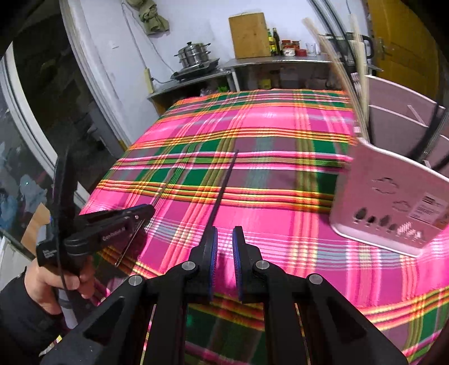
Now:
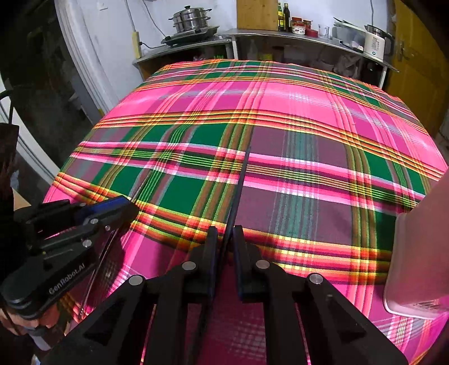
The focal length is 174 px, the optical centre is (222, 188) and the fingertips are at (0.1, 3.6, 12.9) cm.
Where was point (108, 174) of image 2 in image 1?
[146, 174]
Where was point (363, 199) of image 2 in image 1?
[306, 166]
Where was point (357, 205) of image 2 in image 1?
[300, 170]
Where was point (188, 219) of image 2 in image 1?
[196, 192]
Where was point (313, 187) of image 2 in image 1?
[269, 163]
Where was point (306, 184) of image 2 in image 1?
[265, 162]
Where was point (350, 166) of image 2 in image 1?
[298, 149]
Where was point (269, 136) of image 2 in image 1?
[245, 141]
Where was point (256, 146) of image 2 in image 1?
[237, 148]
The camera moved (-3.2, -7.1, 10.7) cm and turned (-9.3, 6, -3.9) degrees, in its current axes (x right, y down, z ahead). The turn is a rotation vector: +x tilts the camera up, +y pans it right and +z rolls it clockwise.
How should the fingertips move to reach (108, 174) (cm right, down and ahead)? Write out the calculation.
In image 1: (146, 174)
Lens distortion: noticeable, but triangulation still works here
Corrected for the turn = (146, 174) rotated by (9.3, -6, 3.9) degrees = (123, 137)
Shift in y = 137 - 174 = -37 px
Pixels from centre = 137 - 188 = -51 px
Depth = (focal length × move down - pixels from centre × move ahead) / shift = (174 × (-7.1) - (-51) × 10.7) / (-37) = (-1235.4 - (-545.7)) / (-37) = -689.7 / (-37) = 18.6 cm
Right of the camera ≈ -14.6 cm
Down from the camera ≈ -1.9 cm
Offset = (right, down, depth) - fingertips = (-14.6, -1.9, 18.6) - (0.1, 3.6, 12.9) = (-14.7, -5.5, 5.7) cm
Would closing now pinch that exact spot? no
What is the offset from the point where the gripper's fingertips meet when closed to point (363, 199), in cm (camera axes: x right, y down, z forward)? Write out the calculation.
In image 1: (306, 166)
Lens distortion: too large to triangulate
Depth by eye ≈ 12.0 cm
Right of the camera ≈ 12.9 cm
Down from the camera ≈ 1.0 cm
Offset = (right, down, depth) - fingertips = (12.9, 1.0, 12.0) - (0.1, 3.6, 12.9) = (12.8, -2.6, -0.9) cm
Would closing now pinch that exact spot? no
